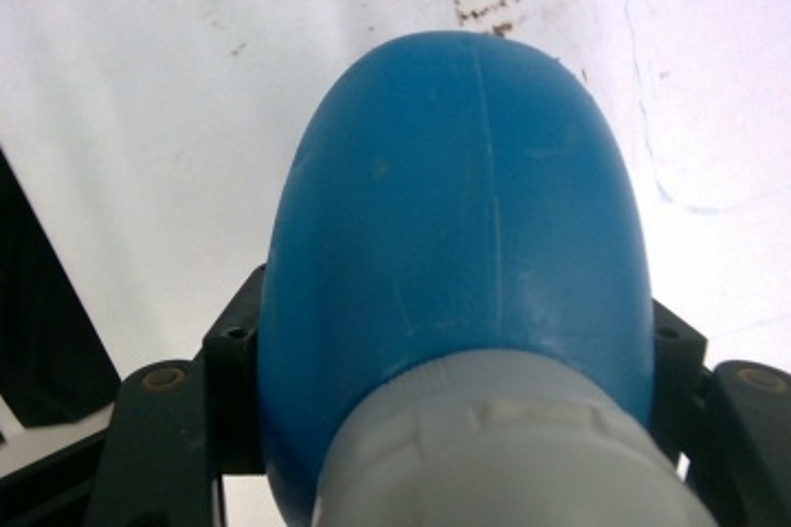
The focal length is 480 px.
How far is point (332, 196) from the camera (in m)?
0.070
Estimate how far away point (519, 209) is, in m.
0.067
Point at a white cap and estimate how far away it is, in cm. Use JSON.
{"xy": [488, 442], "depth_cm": 4.8}
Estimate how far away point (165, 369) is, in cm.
7.6
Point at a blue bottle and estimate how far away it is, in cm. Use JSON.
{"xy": [455, 247], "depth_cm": 6.6}
